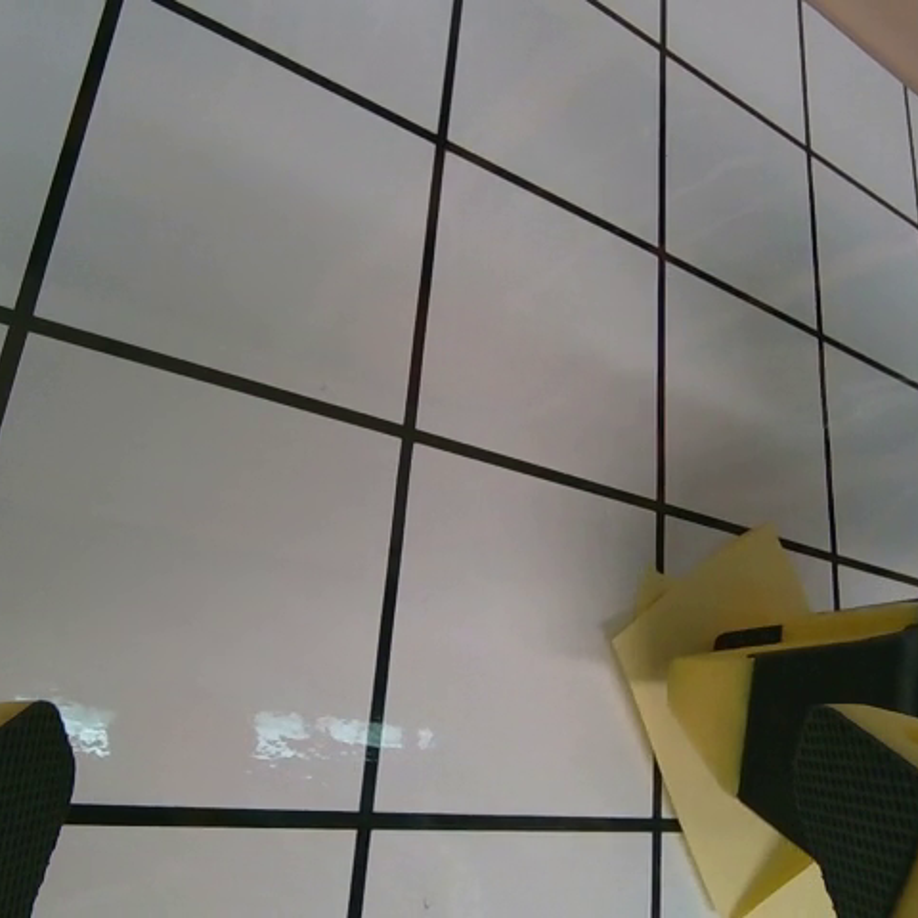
1. Is the paper @ column 704, row 633 still farther away than 6 centimetres along the line the tool tip is pointing? Format: JSON
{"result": true}
2. The gripper needs to line up with the paper @ column 704, row 633; what side-to-side move does that take, in cm? Format: JSON Use signs: + is right.
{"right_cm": 9.3}
